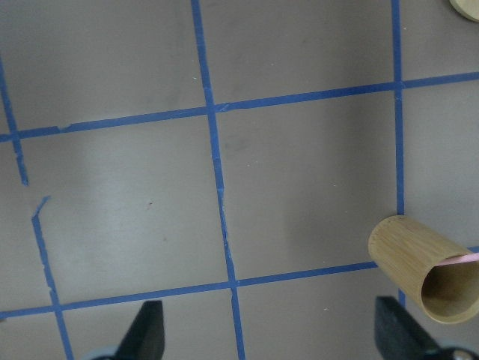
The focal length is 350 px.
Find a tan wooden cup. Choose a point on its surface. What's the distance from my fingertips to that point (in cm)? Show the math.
Where the fingertips would meet: pixel (266, 305), depth ≈ 16.0 cm
Tan wooden cup: pixel (406, 249), depth ≈ 39.7 cm
Forward = object depth - fingertip depth = 39.7 - 16.0 = 23.7 cm
Right of the fingertips ≈ 17.7 cm
Down from the fingertips ≈ 2.1 cm
Distance = sqrt(forward^2 + right^2 + down^2) = sqrt(23.7^2 + 17.7^2 + 2.1^2) = 29.7 cm
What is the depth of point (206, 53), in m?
0.422
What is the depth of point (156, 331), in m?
0.132
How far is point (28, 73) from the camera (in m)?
0.418
